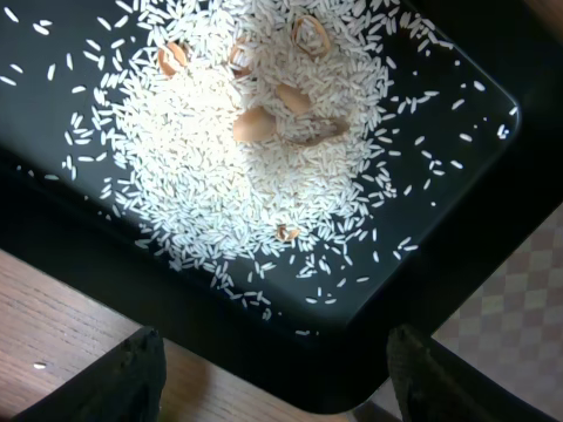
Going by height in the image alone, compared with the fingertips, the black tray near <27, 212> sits higher.
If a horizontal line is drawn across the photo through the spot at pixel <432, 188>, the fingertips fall below it.
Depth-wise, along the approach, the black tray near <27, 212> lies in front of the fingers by 8.1 centimetres.
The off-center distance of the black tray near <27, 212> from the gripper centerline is 11.0 centimetres left.
